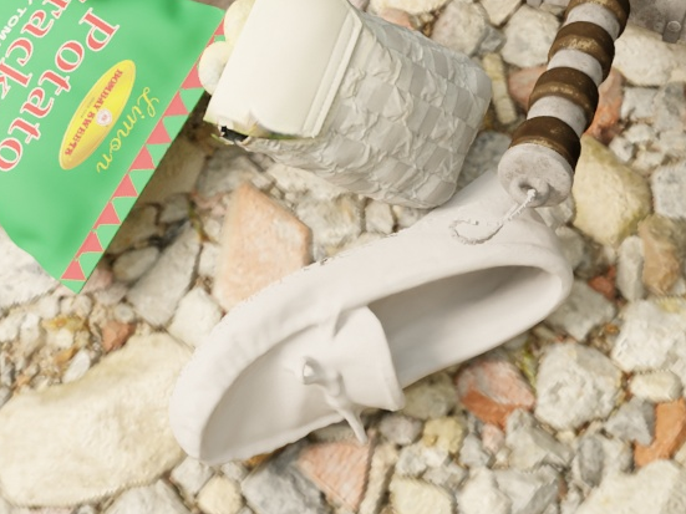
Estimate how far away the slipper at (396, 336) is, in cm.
65.2
